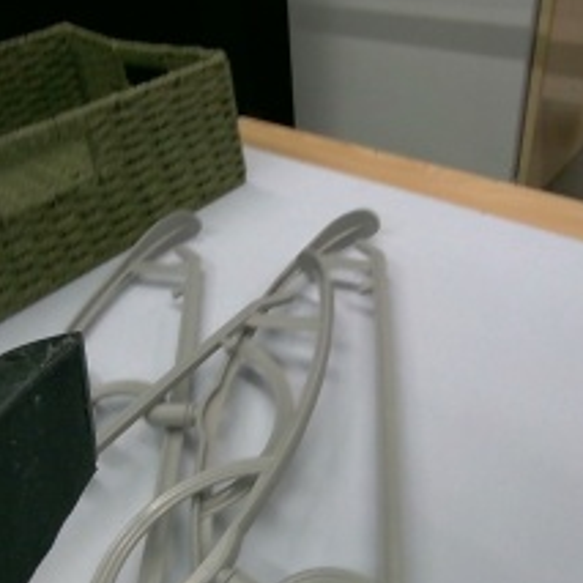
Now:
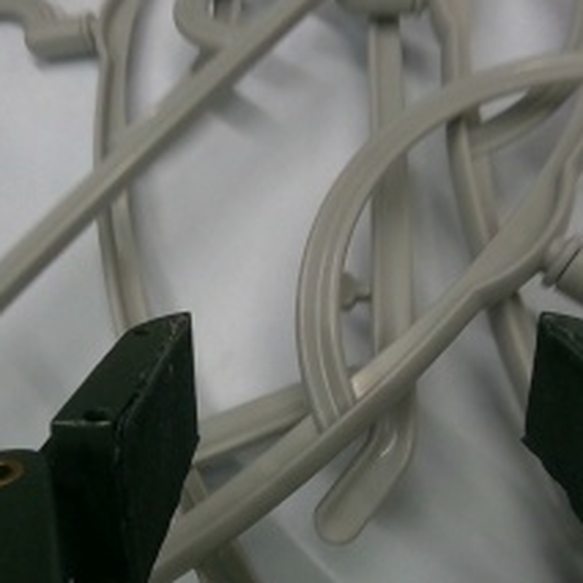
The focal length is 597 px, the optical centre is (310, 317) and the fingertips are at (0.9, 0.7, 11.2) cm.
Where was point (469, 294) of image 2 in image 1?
out of view
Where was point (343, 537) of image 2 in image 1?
out of view
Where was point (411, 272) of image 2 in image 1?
out of view
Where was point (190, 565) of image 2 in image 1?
out of view
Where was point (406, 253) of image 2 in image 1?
[158, 579]
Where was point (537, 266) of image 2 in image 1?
out of view
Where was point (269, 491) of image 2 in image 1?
out of view
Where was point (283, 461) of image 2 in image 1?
out of view
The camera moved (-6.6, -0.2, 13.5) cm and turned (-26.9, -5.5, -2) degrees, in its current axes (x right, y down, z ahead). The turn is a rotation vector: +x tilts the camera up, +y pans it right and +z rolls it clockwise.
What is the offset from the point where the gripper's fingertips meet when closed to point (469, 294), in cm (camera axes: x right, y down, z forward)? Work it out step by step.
In image 1: out of view, so can't triangulate
Depth ≈ 13.1 cm
Right of the camera = (x - centre x) × depth / focal length = (469 - 310) × 13.1 / 597 = 3.5 cm
Down from the camera = (y - centre y) × depth / focal length = (294 - 317) × 13.1 / 597 = -0.5 cm
Offset = (right, down, depth) - fingertips = (3.5, -0.5, 13.1) - (0.9, 0.7, 11.2) = (2.6, -1.2, 1.9) cm
Is that point where the fingertips would close? no
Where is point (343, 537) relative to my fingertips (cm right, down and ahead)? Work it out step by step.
In image 1: out of view, so can't triangulate
Depth ≈ 12.3 cm
Right of the camera = (x - centre x) × depth / focal length = (343 - 310) × 12.3 / 597 = 0.7 cm
Down from the camera = (y - centre y) × depth / focal length = (537 - 317) × 12.3 / 597 = 4.5 cm
Offset = (right, down, depth) - fingertips = (0.7, 4.5, 12.3) - (0.9, 0.7, 11.2) = (-0.2, 3.8, 1.1) cm
Is that point where the fingertips would close? no
